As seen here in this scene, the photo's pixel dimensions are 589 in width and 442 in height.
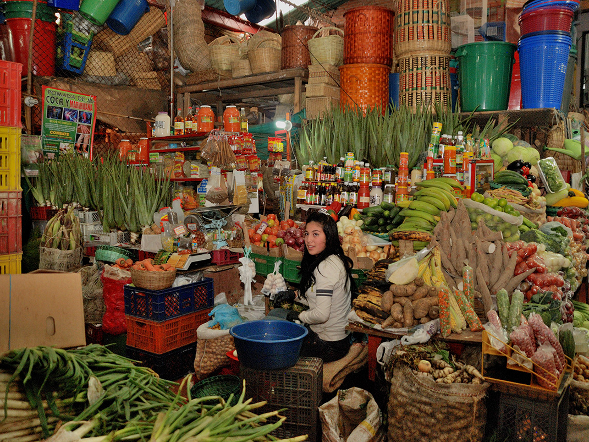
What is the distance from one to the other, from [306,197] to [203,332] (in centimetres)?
249

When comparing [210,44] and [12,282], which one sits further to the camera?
[210,44]

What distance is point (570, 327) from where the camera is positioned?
108 inches

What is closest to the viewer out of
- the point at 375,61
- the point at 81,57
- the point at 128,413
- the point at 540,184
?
the point at 128,413

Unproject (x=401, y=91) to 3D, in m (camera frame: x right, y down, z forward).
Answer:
(1.57, -1.91, 6.74)

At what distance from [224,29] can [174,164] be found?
7.22m

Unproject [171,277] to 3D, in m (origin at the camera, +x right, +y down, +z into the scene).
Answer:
(-1.08, 0.49, 4.04)

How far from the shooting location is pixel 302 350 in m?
3.29

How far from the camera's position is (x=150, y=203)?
556 centimetres

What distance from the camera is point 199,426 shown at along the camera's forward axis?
4.40ft

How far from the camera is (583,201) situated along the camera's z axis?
5620mm

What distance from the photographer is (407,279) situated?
3.15m

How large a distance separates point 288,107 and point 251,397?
703 centimetres

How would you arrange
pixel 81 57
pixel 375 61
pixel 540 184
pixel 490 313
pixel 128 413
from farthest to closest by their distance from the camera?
pixel 81 57
pixel 375 61
pixel 540 184
pixel 490 313
pixel 128 413

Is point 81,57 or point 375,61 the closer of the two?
point 375,61

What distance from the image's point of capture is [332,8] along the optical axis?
1231 centimetres

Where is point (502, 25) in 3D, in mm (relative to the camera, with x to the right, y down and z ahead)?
(3639, -3419, 8011)

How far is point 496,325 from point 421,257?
33.7 inches

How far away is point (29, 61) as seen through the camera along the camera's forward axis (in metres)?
7.27

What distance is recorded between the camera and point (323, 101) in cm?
710

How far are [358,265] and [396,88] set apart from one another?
4.27 m

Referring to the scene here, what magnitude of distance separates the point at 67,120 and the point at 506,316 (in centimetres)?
736

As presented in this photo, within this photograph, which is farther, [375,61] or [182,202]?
[375,61]
